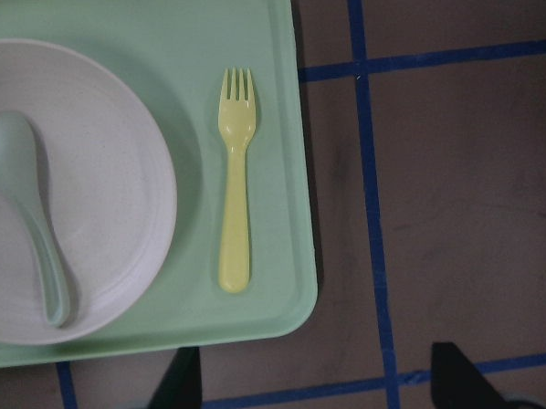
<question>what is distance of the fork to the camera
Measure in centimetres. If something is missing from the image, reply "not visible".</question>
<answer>Around 30.2 cm</answer>
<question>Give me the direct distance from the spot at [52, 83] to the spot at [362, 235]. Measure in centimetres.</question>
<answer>Around 23.9 cm</answer>
